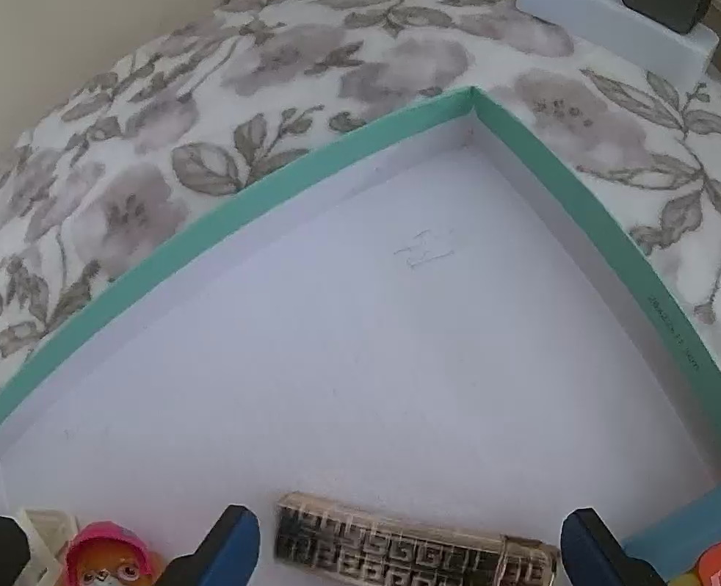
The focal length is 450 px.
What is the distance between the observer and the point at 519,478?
122 millimetres

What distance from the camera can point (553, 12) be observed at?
210 mm

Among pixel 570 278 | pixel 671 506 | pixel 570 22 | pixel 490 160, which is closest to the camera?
pixel 671 506

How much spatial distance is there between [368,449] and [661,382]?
3.94 inches

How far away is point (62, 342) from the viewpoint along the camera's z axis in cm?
15.5

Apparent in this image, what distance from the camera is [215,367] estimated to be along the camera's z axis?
0.160 metres

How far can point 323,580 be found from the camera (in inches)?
4.73

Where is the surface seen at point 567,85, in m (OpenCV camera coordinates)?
(0.097, -0.108, 0.191)

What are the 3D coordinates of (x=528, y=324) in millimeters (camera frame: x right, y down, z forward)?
(55, 9, 142)

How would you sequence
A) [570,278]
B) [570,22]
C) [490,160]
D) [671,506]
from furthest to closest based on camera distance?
[570,22]
[490,160]
[570,278]
[671,506]

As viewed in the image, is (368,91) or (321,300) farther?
(368,91)

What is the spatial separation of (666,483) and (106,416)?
0.212 metres

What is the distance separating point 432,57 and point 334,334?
0.158 meters

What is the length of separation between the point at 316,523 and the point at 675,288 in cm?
14.9

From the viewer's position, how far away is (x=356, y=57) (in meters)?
0.225

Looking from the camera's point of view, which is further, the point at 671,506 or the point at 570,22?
the point at 570,22

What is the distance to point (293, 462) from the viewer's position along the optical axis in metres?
0.139

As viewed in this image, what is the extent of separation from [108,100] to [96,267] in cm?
16.2

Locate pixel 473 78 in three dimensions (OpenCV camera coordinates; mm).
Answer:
(52, -108, 201)

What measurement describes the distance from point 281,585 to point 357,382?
72mm

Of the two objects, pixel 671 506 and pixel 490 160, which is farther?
pixel 490 160

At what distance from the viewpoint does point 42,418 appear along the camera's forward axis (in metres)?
0.172

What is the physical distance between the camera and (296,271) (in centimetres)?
16.8
